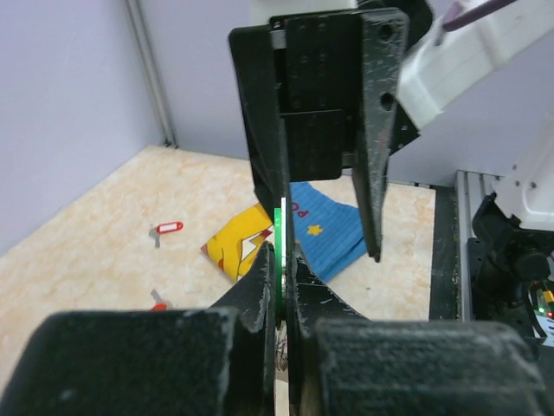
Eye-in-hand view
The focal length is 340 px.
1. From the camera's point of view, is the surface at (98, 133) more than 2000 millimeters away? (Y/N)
N
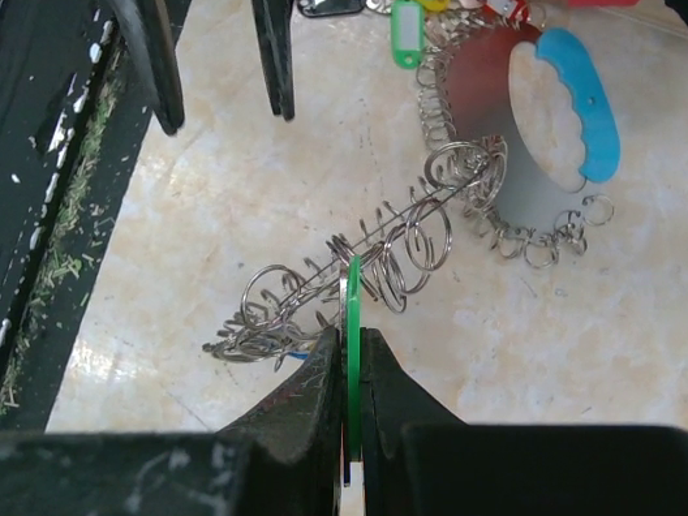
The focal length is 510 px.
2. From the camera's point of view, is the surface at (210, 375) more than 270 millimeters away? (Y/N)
Y
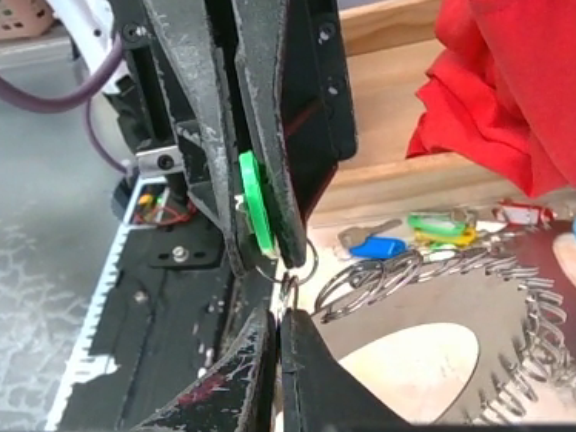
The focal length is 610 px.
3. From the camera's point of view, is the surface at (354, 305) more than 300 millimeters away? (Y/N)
Y
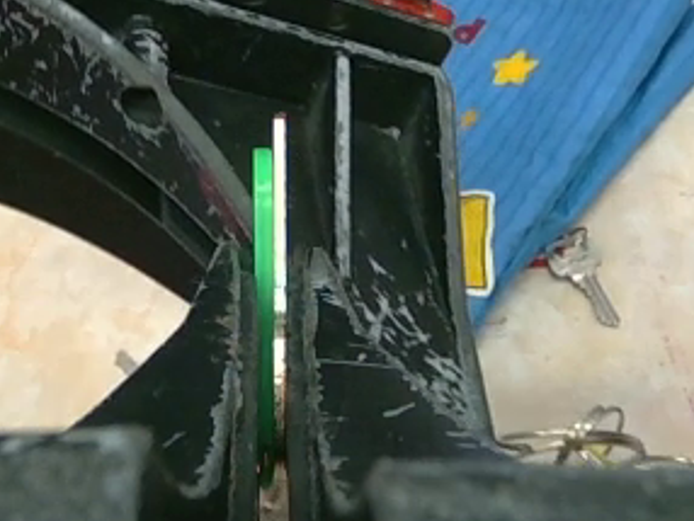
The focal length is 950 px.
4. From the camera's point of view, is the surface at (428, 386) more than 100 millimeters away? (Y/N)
Y
